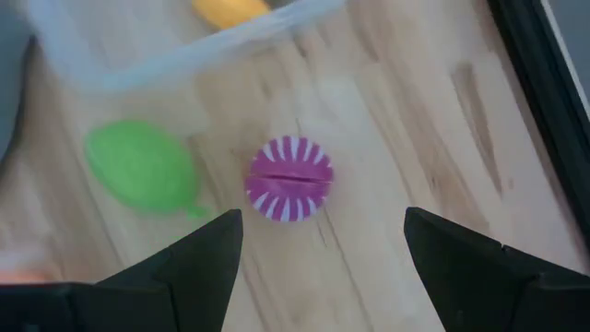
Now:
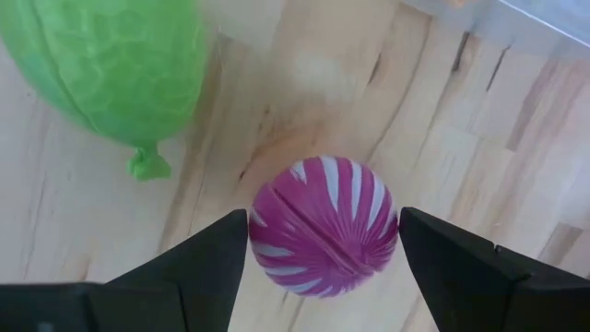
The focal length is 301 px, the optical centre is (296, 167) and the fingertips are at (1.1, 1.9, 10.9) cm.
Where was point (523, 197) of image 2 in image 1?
[411, 79]
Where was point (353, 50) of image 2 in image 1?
[247, 91]
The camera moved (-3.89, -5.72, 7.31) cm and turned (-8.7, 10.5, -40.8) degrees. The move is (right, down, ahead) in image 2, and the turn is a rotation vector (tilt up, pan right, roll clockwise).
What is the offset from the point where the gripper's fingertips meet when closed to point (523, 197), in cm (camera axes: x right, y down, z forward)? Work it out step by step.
In image 1: (411, 79)
Lens distortion: small
Corrected for the turn = (411, 79) rotated by (8.7, -10.5, 40.8) degrees = (401, 116)
Shift in x = 401 − 523 = -122 px
Pixels from centre = 401 − 296 = 105 px
Depth = (focal length × move right − pixels from centre × move ahead) ÷ shift = (301 × (-3.89) − 105 × 7.31) ÷ (-122) = (-1170.89 − 767.55) ÷ (-122) = -1938.44 ÷ (-122) = 15.9 cm
Right of the camera ≈ 12.2 cm
Down from the camera ≈ 1.6 cm
From the fingertips = (right, down, depth) − fingertips = (12.2, 1.6, 15.9) − (1.1, 1.9, 10.9) = (11.1, -0.3, 5.0) cm
Between the fingers? no
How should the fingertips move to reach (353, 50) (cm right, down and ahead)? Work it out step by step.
In image 1: (247, 91)
Lens distortion: small
Corrected for the turn = (247, 91) rotated by (8.7, -10.5, 40.8) degrees = (273, 6)
Shift in x = 273 − 353 = -80 px
Pixels from centre = 273 − 296 = -23 px
Depth = (focal length × move right − pixels from centre × move ahead) ÷ shift = (301 × (-3.89) − (-23) × 7.31) ÷ (-80) = (-1170.89 − (-168.13)) ÷ (-80) = -1002.76 ÷ (-80) = 12.5 cm
Right of the camera = (x − centre x) × depth ÷ focal length = (353 − 296) × 12.5 ÷ 301 = 2.4 cm
Down from the camera = (y − centre y) × depth ÷ focal length = (50 − 167) × 12.5 ÷ 301 = -4.9 cm
From the fingertips = (right, down, depth) − fingertips = (2.4, -4.9, 12.5) − (1.1, 1.9, 10.9) = (1.3, -6.8, 1.6) cm
Between the fingers? no
